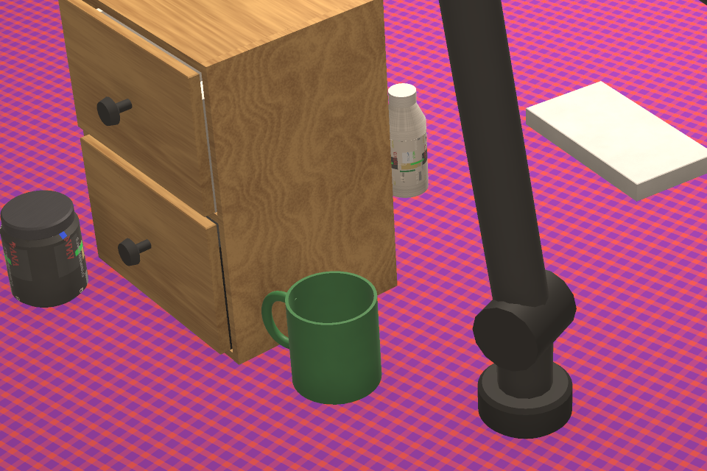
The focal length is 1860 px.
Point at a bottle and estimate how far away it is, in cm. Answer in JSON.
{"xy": [407, 142], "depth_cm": 198.8}
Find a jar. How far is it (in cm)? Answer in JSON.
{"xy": [43, 249], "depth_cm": 184.4}
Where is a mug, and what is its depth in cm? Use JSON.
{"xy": [330, 348], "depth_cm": 169.8}
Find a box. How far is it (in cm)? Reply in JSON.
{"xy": [618, 140], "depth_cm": 205.9}
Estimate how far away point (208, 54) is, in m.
1.633
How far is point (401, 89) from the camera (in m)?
1.981
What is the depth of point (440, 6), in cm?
150.4
